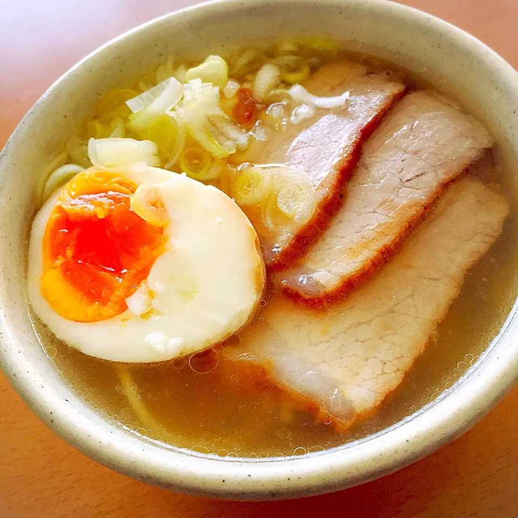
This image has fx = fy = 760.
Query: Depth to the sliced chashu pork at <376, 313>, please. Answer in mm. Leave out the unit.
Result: 178
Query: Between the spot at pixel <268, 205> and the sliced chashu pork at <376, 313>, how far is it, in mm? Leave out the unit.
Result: 38
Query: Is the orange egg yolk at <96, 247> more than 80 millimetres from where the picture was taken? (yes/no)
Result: Yes.
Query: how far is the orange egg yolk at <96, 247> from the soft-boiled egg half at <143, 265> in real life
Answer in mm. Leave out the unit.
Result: 12
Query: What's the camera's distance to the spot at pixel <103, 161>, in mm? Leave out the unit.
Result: 188
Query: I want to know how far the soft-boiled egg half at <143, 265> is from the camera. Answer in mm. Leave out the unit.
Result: 174
